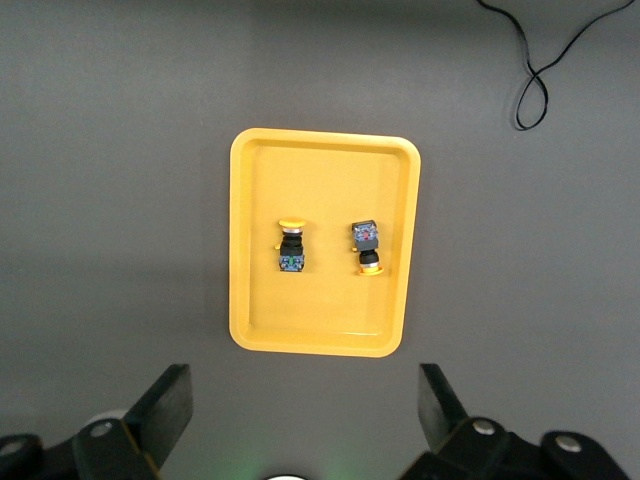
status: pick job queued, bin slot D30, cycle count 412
Straight-line distance, point (284, 276) to the yellow tray located at (320, 301)? (Unit: inches) Digits only. 2.7
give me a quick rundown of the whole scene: A yellow tray sits on a plain grey surface with two small black parts in it, each with yellow and a circuit-board-like face. A thin black cable loops in from the top right. Two dark gripper jaws are visible at the bottom corners, open and empty.
In this picture, how far from the camera is the yellow tray located at (320, 301)? (Unit: inches) Digits only. 24.1
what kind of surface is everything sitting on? A plain, smooth grey surface.
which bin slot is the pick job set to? The pick job is set to bin slot D30.
How do point (432, 374) and point (276, 155) compare, which is closer to the camera? point (432, 374)
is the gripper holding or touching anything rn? No, nothing, the jaws are open.
